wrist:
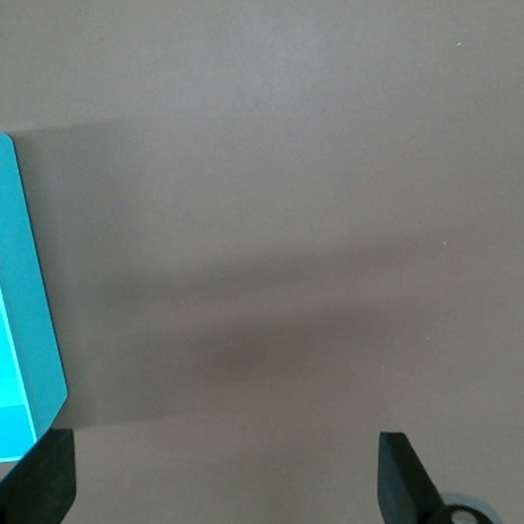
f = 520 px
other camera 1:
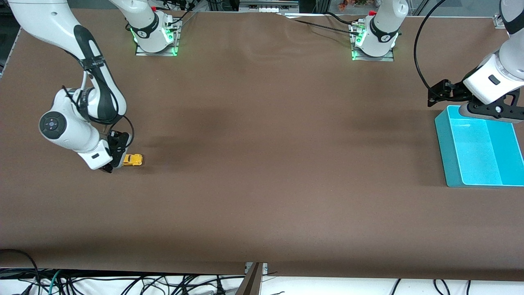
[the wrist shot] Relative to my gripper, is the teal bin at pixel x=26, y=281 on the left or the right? left
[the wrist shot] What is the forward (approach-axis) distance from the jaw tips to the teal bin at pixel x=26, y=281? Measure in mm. It's 340 millimeters.
